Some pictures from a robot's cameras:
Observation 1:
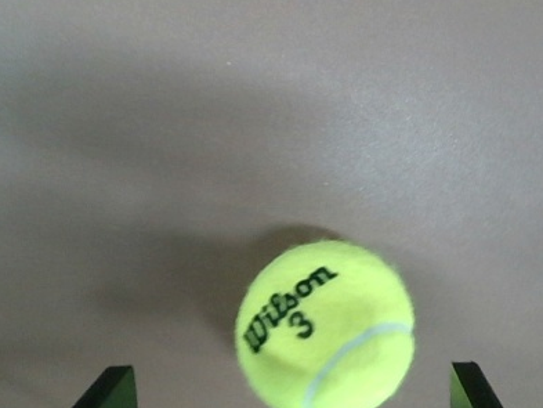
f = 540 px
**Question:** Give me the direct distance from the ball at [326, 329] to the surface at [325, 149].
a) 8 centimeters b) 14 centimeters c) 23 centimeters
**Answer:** a) 8 centimeters

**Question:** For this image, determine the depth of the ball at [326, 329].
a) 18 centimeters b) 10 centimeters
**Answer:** a) 18 centimeters

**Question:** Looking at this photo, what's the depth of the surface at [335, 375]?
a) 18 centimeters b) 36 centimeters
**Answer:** a) 18 centimeters

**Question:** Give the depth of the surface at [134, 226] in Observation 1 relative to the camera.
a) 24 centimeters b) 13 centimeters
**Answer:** a) 24 centimeters

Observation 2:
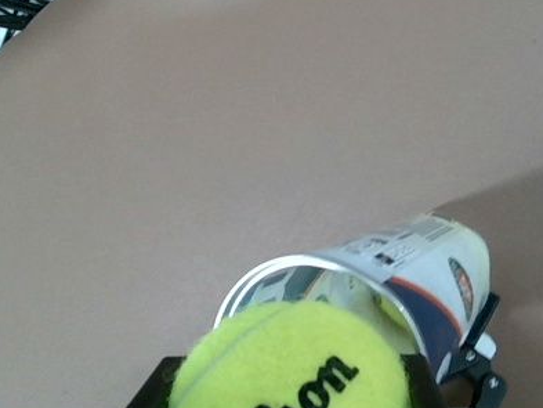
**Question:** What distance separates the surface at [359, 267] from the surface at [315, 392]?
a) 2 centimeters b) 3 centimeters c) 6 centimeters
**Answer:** c) 6 centimeters

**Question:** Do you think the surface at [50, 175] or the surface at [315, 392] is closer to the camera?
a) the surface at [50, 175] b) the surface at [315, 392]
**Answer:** b) the surface at [315, 392]

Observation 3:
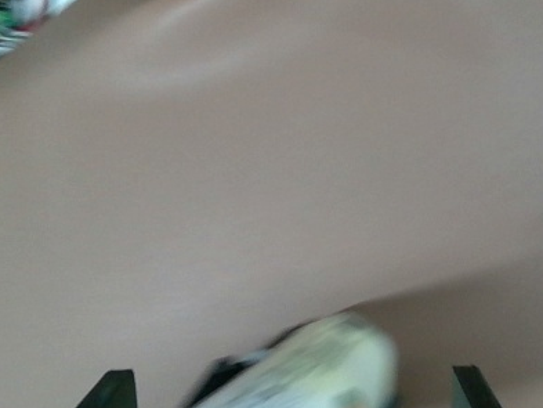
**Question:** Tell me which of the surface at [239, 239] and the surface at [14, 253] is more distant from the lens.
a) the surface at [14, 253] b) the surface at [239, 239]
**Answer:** a) the surface at [14, 253]

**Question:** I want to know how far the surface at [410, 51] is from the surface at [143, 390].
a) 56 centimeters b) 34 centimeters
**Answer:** b) 34 centimeters

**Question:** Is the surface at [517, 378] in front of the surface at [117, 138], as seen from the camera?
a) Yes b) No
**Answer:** a) Yes

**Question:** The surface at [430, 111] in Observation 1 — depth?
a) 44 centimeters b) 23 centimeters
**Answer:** b) 23 centimeters

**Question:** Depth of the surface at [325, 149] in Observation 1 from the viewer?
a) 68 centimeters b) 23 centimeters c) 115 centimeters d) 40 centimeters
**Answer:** b) 23 centimeters

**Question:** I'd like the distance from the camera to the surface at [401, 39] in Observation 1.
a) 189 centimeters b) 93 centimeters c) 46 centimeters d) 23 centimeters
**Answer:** d) 23 centimeters

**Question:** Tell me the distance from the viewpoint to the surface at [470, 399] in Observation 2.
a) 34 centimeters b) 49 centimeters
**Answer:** a) 34 centimeters

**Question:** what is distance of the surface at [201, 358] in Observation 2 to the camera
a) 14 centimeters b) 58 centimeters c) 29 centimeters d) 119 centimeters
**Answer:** a) 14 centimeters

